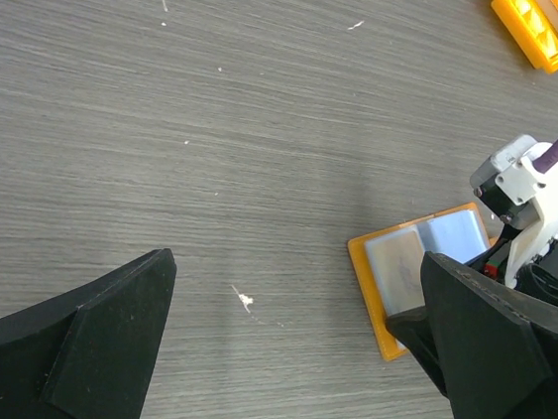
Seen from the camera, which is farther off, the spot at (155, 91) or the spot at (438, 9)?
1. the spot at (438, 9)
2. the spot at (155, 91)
1
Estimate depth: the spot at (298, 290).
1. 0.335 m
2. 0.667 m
1
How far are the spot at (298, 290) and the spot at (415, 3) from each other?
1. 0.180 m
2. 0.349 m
2
